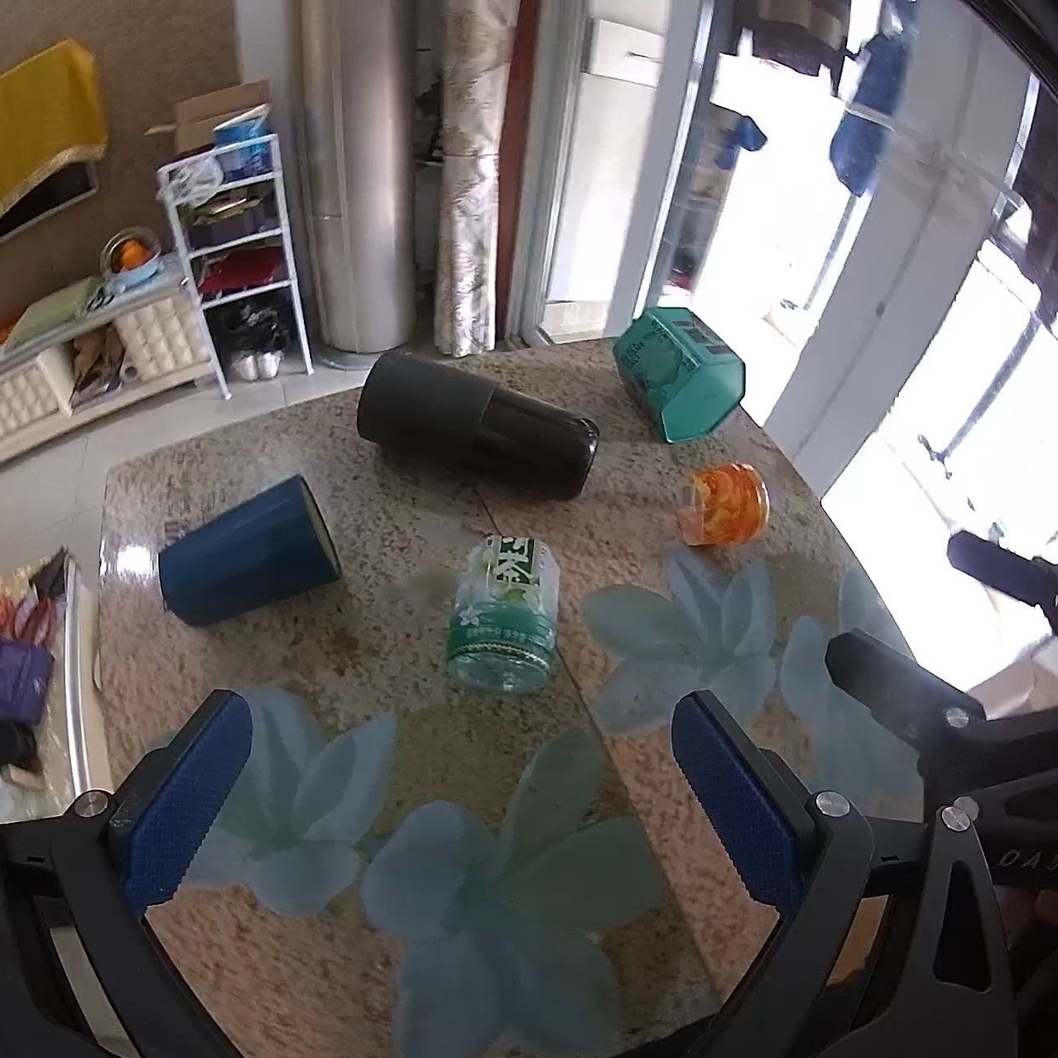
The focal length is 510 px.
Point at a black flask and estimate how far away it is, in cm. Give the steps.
Position in the image: (475, 426)
Endpoints: (362, 390), (593, 462)
Apparent size = sqrt((593 - 362)**2 + (462 - 390)**2) = 242 px
True size ~ 18.0 cm
Depth = focal length * true size / apparent size = 510 * 18.0 / 242 = 37.9 cm
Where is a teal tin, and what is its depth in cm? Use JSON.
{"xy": [679, 372], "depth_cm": 38.6}
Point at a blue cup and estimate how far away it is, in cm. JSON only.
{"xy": [244, 564], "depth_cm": 29.7}
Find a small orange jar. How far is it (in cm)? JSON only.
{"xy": [724, 503], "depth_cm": 34.5}
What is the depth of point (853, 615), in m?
0.36
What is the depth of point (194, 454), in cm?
42.2
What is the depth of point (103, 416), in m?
1.51
